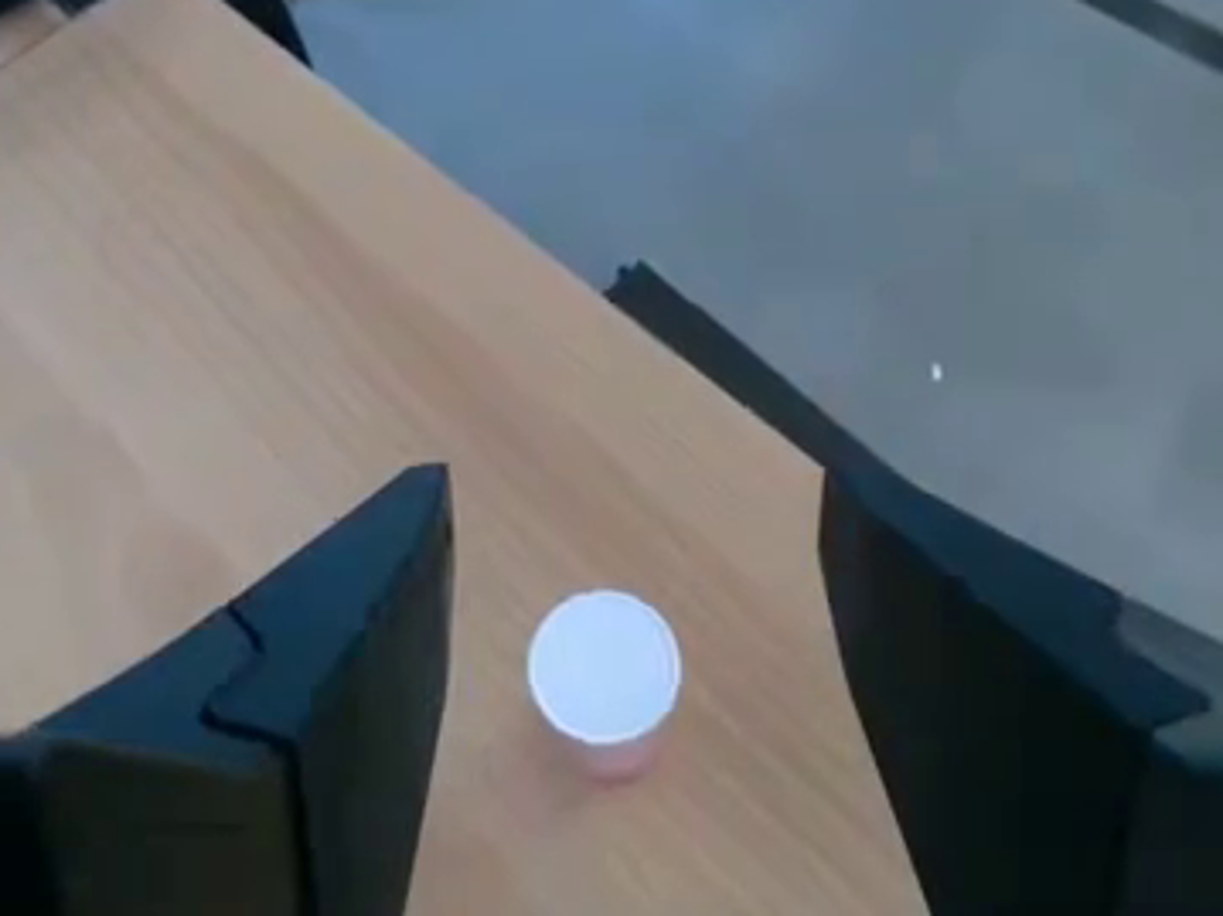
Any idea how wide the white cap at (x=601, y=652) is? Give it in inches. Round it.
1 in
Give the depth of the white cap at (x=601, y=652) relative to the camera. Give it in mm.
190 mm
